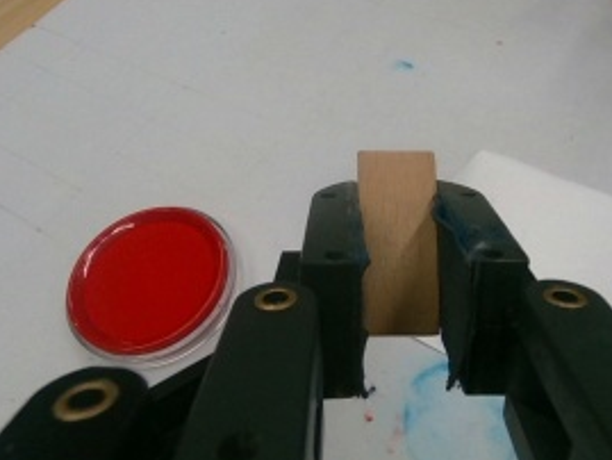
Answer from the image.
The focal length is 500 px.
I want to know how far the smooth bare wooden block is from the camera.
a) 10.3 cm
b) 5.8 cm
a
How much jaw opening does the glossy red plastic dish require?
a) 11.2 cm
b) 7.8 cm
b
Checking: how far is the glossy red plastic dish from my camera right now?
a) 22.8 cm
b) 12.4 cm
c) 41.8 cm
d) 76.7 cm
a
